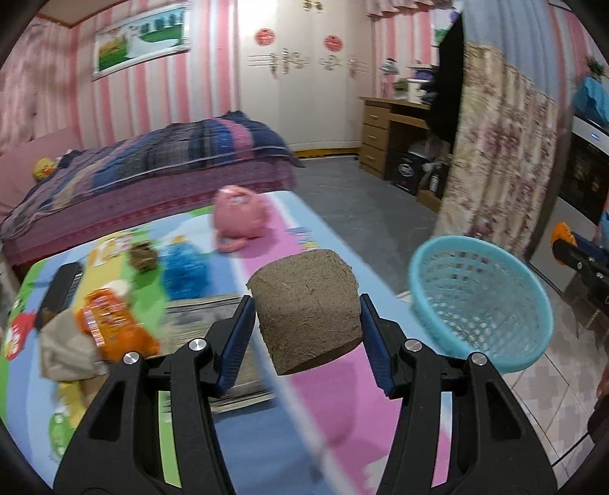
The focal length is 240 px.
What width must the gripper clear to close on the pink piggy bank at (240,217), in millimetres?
89 mm, roughly.
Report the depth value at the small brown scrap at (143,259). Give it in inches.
Somewhere near 11.0 in.
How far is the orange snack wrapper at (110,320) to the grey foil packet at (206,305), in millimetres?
roughly 132 mm
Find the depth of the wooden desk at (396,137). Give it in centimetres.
Approximately 177.3 cm.
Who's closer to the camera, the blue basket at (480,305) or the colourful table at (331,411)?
The colourful table, it seems.
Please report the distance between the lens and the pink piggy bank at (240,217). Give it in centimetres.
Its depth is about 32.8 cm.
